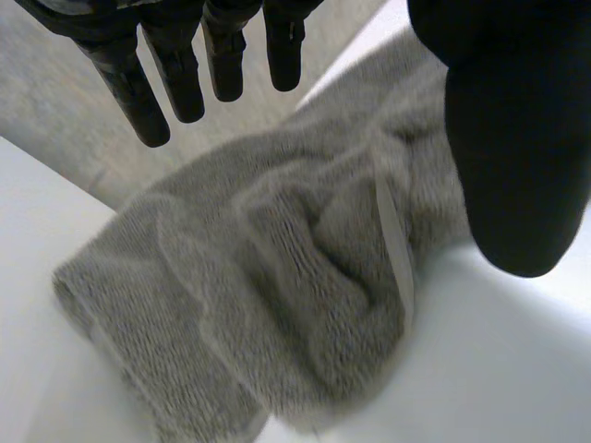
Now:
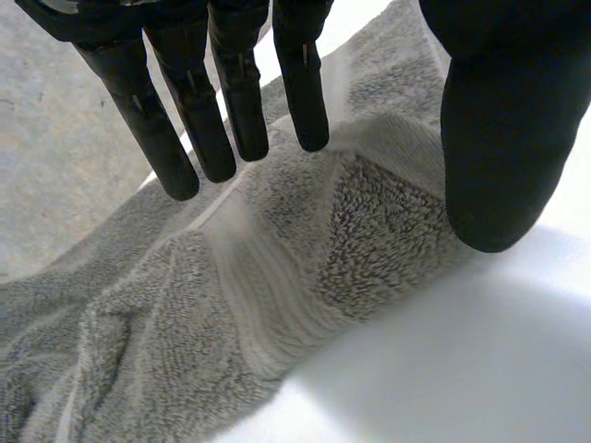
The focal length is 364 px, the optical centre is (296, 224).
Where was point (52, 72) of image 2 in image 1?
out of view
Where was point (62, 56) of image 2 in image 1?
out of view
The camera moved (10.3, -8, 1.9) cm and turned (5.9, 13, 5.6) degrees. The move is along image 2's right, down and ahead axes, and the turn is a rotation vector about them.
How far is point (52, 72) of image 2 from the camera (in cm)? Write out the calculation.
In image 1: out of view, so can't triangulate
Depth ≈ 43.0 cm
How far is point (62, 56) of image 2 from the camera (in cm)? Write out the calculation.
In image 1: out of view, so can't triangulate
Depth ≈ 43.3 cm
